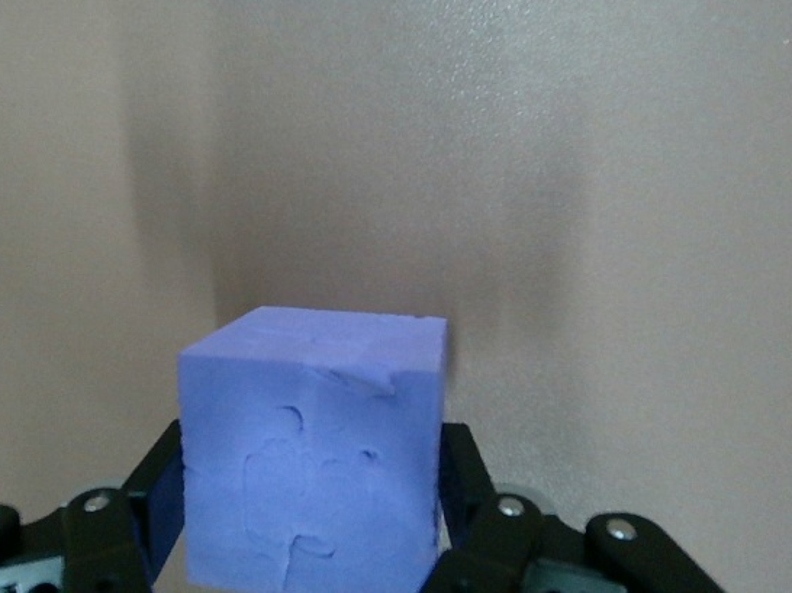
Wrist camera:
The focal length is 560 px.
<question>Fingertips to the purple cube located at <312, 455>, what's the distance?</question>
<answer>about 3.6 cm</answer>
